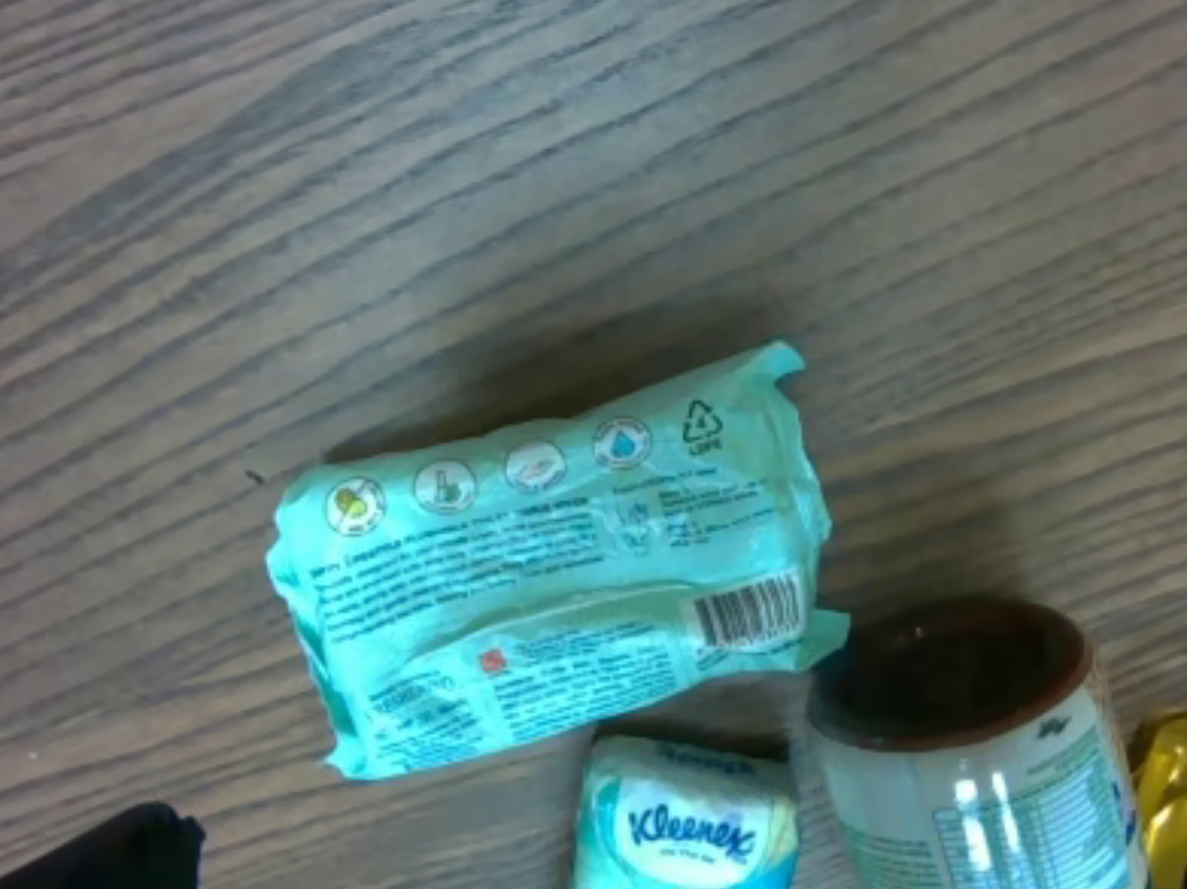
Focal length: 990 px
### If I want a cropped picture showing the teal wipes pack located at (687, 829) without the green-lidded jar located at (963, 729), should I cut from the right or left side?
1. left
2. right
2

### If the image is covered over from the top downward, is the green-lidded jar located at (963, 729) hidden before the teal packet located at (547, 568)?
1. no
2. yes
1

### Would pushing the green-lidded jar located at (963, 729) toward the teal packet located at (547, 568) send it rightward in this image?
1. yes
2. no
2

